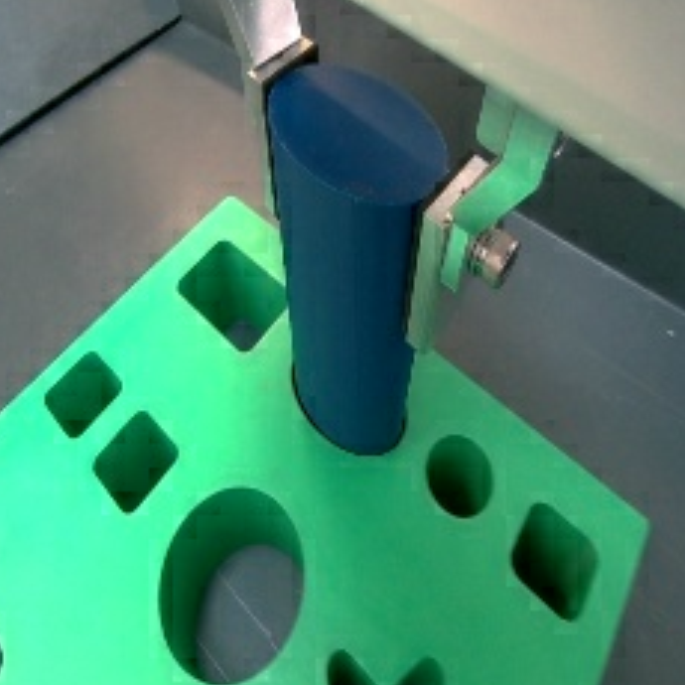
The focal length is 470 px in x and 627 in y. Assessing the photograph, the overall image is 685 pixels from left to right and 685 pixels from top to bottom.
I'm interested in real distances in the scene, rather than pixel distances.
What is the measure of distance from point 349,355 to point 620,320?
0.212 metres

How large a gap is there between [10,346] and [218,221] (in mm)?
148

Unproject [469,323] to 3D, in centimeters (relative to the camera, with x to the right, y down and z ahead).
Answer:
(7.6, -0.9, 28.1)

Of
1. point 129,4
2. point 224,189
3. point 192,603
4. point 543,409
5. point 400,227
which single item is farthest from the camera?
point 129,4

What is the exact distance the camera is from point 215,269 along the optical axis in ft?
0.824

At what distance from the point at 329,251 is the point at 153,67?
381 mm

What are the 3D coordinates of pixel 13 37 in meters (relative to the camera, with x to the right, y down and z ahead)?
(-0.275, -0.192, 0.380)

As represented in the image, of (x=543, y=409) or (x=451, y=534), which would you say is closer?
(x=451, y=534)

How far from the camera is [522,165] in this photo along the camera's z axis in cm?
9.9

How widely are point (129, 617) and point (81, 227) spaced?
0.241 m

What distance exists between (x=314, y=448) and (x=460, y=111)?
8.45 inches

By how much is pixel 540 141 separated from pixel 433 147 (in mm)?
37

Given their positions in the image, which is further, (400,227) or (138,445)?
(138,445)

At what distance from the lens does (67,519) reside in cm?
17.5

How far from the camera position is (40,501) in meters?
0.178

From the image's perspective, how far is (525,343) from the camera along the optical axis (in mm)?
274

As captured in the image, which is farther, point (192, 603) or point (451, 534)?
point (192, 603)

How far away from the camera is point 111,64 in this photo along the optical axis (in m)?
0.421

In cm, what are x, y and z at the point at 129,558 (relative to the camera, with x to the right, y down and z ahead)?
(-7.9, 6.0, 16.8)

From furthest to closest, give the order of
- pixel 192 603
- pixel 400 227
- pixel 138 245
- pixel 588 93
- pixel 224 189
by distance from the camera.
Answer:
1. pixel 224 189
2. pixel 138 245
3. pixel 192 603
4. pixel 400 227
5. pixel 588 93

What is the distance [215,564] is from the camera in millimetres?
211

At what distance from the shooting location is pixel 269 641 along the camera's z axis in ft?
0.656

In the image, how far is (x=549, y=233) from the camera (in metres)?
0.315
